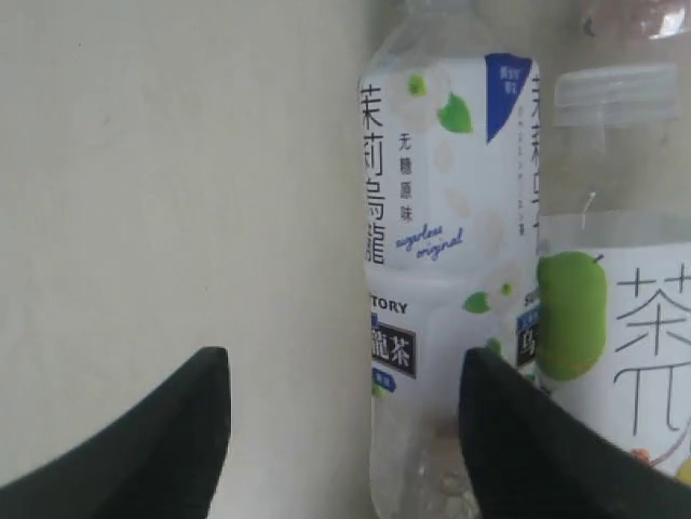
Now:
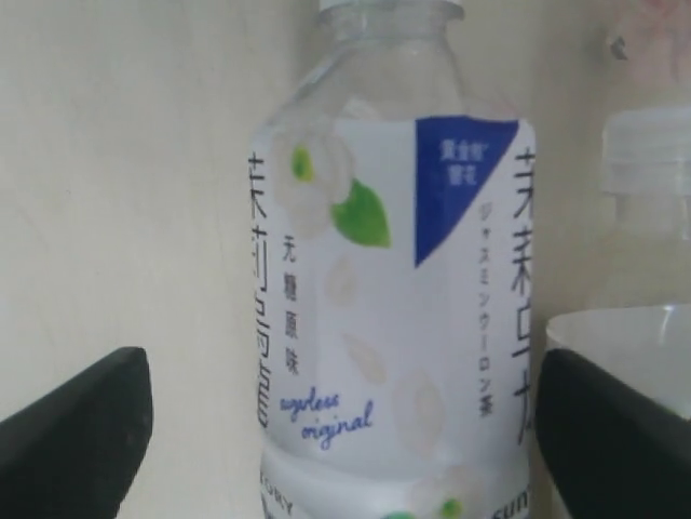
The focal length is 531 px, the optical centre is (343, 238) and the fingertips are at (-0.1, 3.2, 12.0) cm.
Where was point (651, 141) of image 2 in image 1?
[585, 91]
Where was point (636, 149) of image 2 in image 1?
[576, 97]
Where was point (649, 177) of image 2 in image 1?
[583, 115]
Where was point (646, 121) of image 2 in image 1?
[583, 78]
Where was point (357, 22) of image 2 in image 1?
[423, 1]
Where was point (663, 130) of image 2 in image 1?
[593, 83]
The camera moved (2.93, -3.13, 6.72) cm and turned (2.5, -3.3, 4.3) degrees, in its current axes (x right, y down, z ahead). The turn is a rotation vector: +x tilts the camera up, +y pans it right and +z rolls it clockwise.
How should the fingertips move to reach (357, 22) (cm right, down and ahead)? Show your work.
Same point in image 1: (423, 1)
Lens distortion: small
With the camera's turn undone = (423, 1) rotated by (-2.5, 3.3, -4.3) degrees = (436, 20)
Disparity in x = 436 - 357 = 79 px
Pixels from centre = 436 - 343 = 93 px
Depth = (focal length * move right - pixels from centre * move ahead) / disparity = (531 * 2.93 - 93 * 6.72) / 79 = (1555.83 - 624.96) / 79 = 930.87 / 79 = 11.8 cm
Right of the camera = (x - centre x) * depth / focal length = (357 - 343) * 11.8 / 531 = 0.3 cm
Down from the camera = (y - centre y) * depth / focal length = (22 - 238) * 11.8 / 531 = -4.8 cm
Offset = (right, down, depth) - fingertips = (0.3, -4.8, 11.8) - (-0.1, 3.2, 12.0) = (0.4, -8.0, -0.2) cm
Between the fingers? no
